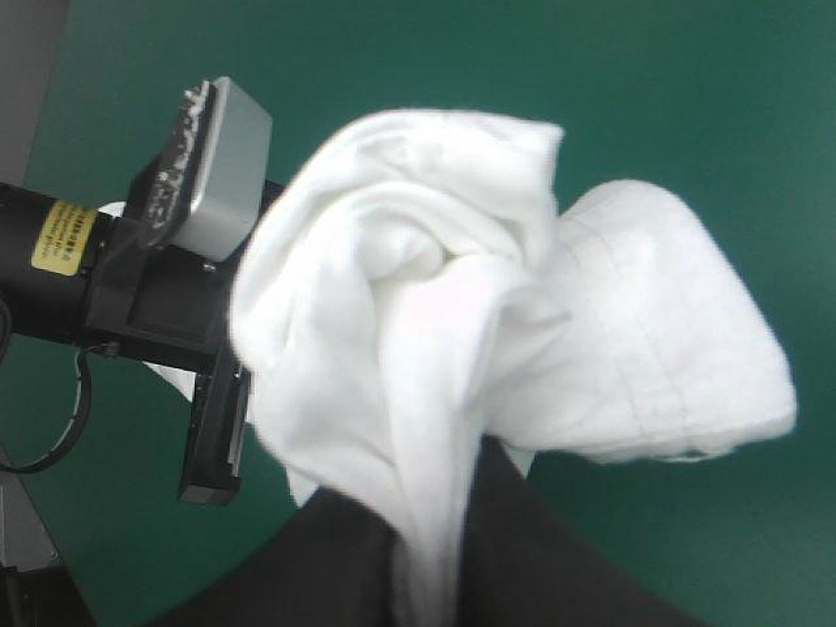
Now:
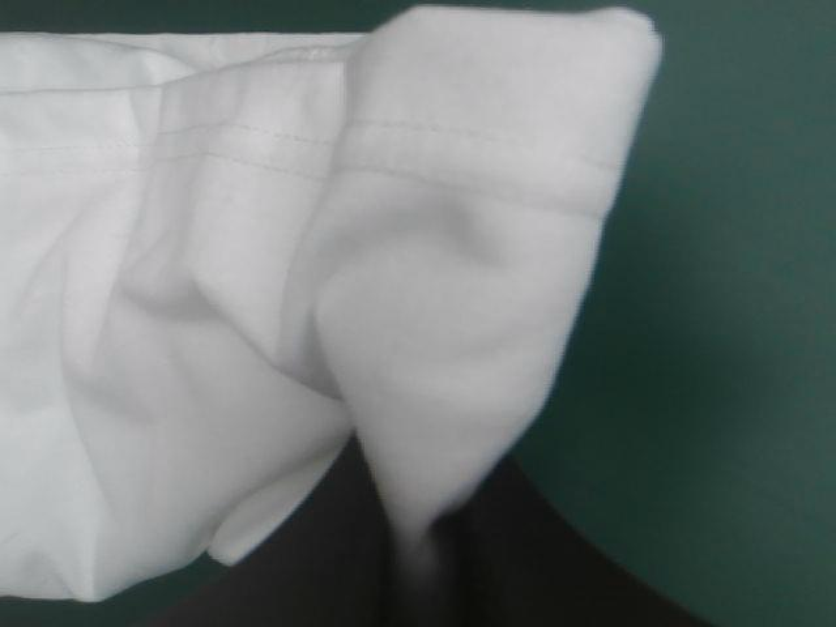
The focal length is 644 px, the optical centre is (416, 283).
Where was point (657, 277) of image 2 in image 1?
out of view
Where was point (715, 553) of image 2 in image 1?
out of view
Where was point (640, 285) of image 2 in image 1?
out of view
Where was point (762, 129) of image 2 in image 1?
out of view
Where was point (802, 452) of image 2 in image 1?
out of view
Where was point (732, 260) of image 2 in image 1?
out of view
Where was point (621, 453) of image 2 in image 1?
out of view
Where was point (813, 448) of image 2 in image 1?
out of view
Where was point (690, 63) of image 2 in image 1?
out of view
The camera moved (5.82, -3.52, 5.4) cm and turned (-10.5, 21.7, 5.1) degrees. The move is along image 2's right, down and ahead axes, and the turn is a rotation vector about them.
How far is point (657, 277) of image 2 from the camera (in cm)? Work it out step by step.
Match in image 1: out of view, so can't triangulate
Depth ≈ 17.4 cm
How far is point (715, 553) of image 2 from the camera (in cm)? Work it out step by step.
Match in image 1: out of view, so can't triangulate
Depth ≈ 17.6 cm
